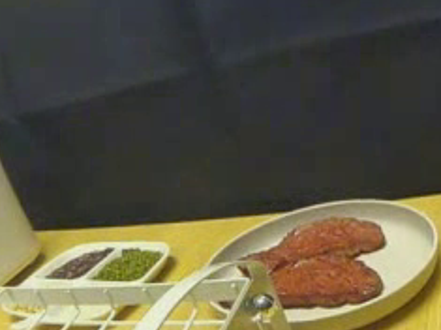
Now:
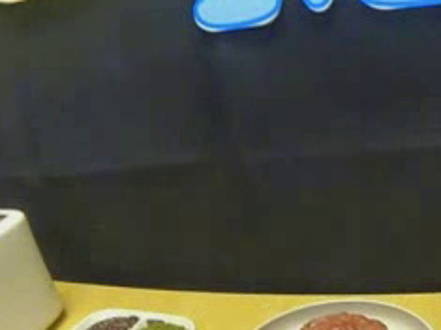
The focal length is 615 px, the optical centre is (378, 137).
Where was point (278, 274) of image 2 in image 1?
[265, 190]
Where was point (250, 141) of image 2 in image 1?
[224, 47]
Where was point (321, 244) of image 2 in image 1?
[311, 155]
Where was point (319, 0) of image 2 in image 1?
out of view
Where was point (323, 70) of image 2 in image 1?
out of view
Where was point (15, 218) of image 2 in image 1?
out of view
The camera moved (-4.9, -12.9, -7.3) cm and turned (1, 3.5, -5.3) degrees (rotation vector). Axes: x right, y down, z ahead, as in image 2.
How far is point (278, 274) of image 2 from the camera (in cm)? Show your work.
In image 1: (265, 190)
Lens distortion: too large to triangulate
Depth ≈ 78.0 cm
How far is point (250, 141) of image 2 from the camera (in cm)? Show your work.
In image 1: (224, 47)
Lens distortion: too large to triangulate
Depth ≈ 73.8 cm
